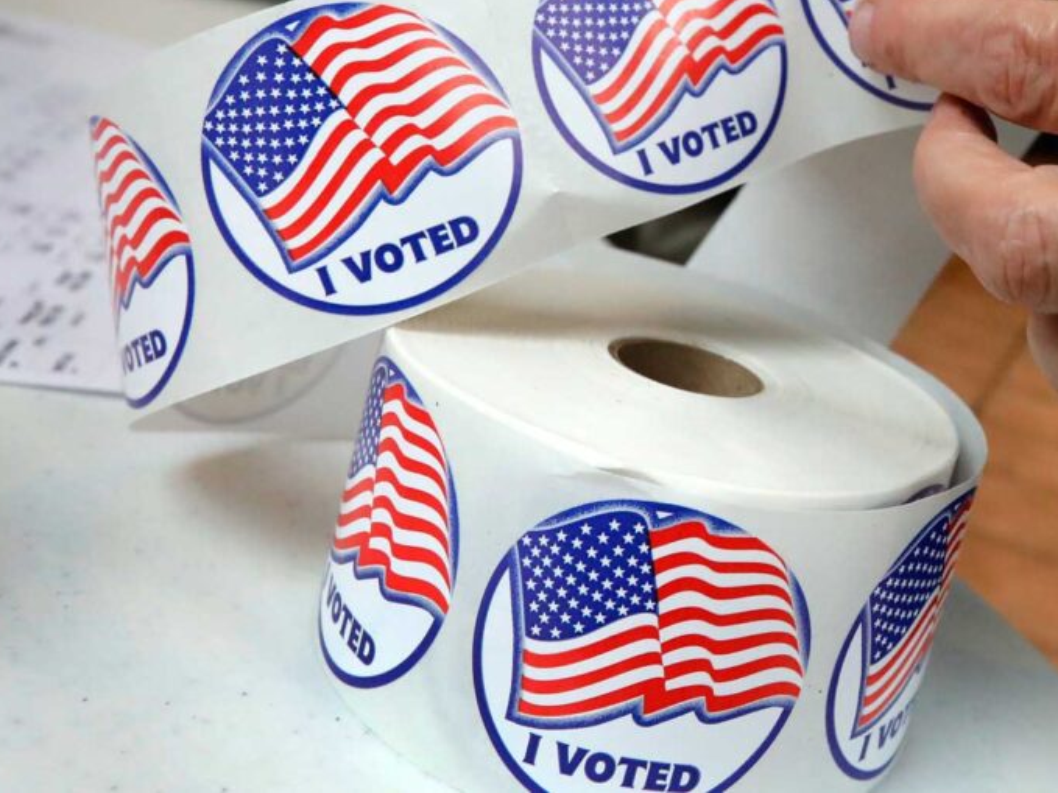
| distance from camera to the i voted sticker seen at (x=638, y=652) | 283 mm |
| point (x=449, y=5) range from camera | 308 mm |
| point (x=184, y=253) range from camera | 311 mm |
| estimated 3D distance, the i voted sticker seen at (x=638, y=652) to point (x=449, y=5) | 101 mm |
